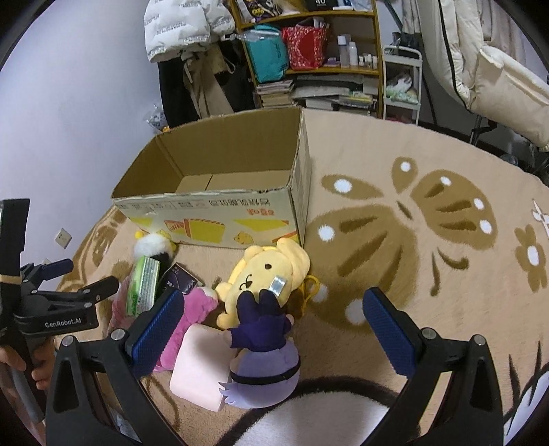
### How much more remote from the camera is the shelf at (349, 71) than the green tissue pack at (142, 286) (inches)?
Approx. 23.1 in

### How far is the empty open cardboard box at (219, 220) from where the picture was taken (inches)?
Approx. 8.3 in

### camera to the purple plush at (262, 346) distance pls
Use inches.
Approx. 5.7 in

